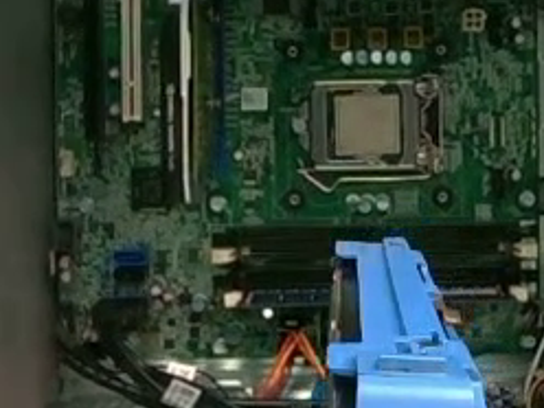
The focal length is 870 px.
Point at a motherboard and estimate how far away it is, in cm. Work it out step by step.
Location: (286, 82)
Edges: (58, 117), (538, 117)
Span in pixels = 538 - 58 = 480 px
True span: about 24.2 cm
Depth = focal length * true span / span in pixels = 870 * 24.2 / 480 = 43.9 cm
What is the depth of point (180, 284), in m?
0.436
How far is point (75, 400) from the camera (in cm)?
43.3
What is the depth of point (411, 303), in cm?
17.9
